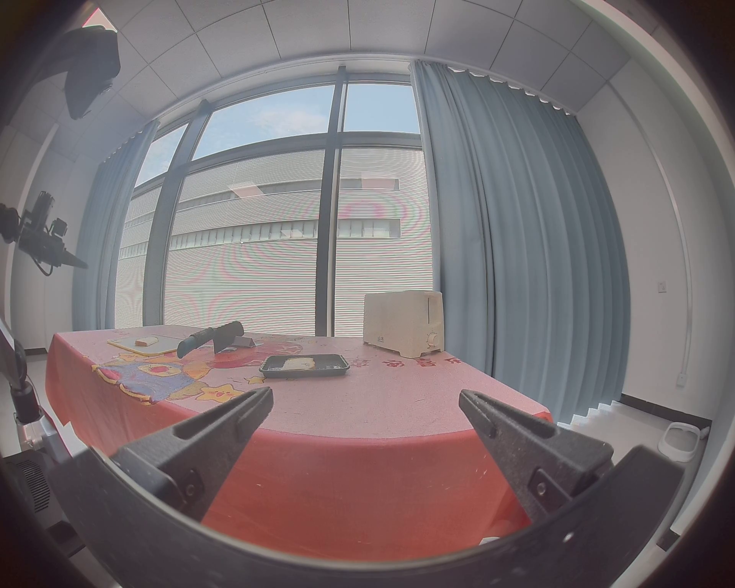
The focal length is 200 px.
**depth from camera for the spot at pixel [448, 371]
Roughly is fine. Use a full sentence.**
The range from the camera to the spot at pixel [448, 371] is 0.35m.

**depth from camera for the plate at [305, 365]
Roughly is fine. Use a full sentence.**
The range from the camera to the plate at [305, 365] is 0.34m.

**depth from camera for the spot at pixel [252, 429]
Roughly is fine. Use a full sentence.**
The range from the camera to the spot at pixel [252, 429] is 0.07m.

**depth from camera for the spot at pixel [322, 173]
Roughly is fine. Use a full sentence.**
The range from the camera to the spot at pixel [322, 173] is 1.16m.

**depth from camera for the spot at pixel [420, 399]
Roughly is fine. Use a full sentence.**
The range from the camera to the spot at pixel [420, 399] is 0.24m.

